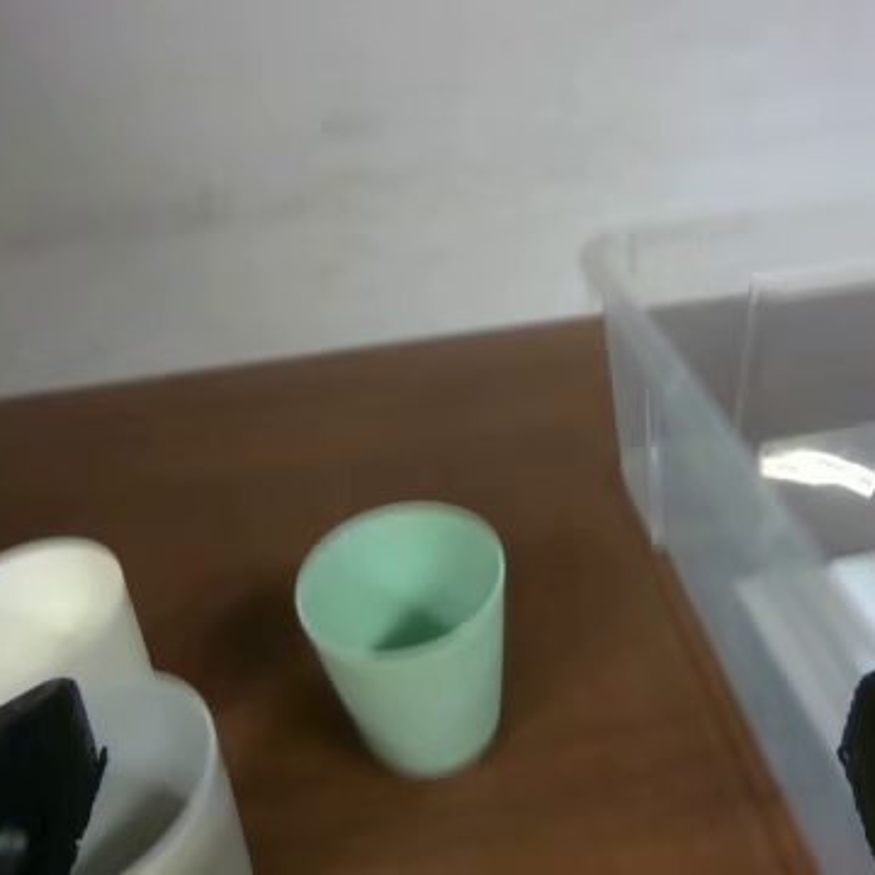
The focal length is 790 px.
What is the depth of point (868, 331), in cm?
44.3
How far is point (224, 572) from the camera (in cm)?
43.3
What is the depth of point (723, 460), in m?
0.24
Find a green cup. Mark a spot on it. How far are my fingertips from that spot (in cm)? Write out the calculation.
Where the fingertips would meet: pixel (469, 719), depth ≈ 9.5 cm
Green cup: pixel (397, 594), depth ≈ 33.5 cm
Forward = object depth - fingertip depth = 33.5 - 9.5 = 24.0 cm
Right of the fingertips ≈ -3.3 cm
Down from the fingertips ≈ 3.1 cm
Total distance = sqrt(forward^2 + right^2 + down^2) = sqrt(24.0^2 + (-3.3)^2 + 3.1^2) = 24.4 cm
